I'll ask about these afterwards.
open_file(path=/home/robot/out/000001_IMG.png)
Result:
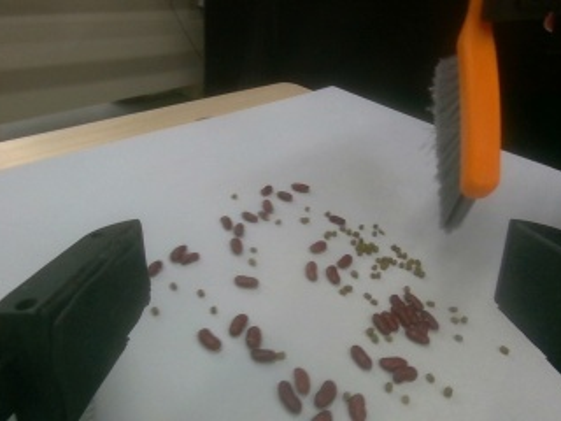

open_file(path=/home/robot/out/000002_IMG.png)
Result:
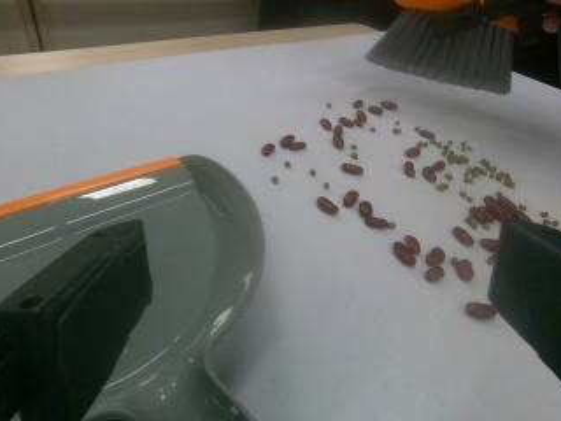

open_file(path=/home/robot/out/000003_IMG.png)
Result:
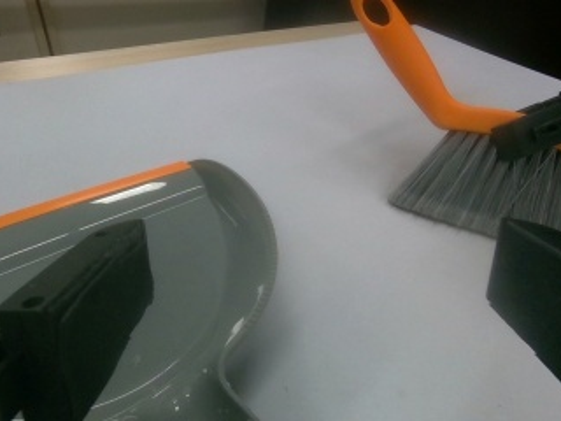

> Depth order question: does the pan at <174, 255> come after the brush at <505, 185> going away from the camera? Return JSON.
{"result": false}
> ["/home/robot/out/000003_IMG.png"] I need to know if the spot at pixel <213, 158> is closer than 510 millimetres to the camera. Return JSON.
{"result": true}
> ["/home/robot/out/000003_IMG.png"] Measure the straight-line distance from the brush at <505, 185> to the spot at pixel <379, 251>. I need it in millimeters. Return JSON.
{"result_mm": 98}
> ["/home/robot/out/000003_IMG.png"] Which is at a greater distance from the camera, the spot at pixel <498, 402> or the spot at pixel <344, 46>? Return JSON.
{"result": "spot at pixel <344, 46>"}
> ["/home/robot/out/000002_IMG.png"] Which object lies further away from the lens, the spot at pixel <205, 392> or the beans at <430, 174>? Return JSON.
{"result": "beans at <430, 174>"}
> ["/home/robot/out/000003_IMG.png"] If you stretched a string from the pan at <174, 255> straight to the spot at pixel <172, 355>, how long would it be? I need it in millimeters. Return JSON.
{"result_mm": 54}
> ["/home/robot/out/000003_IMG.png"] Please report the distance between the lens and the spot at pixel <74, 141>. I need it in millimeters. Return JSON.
{"result_mm": 267}
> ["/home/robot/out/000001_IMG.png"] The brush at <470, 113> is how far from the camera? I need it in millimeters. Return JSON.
{"result_mm": 234}
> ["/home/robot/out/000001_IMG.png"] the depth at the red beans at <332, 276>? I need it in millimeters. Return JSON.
{"result_mm": 276}
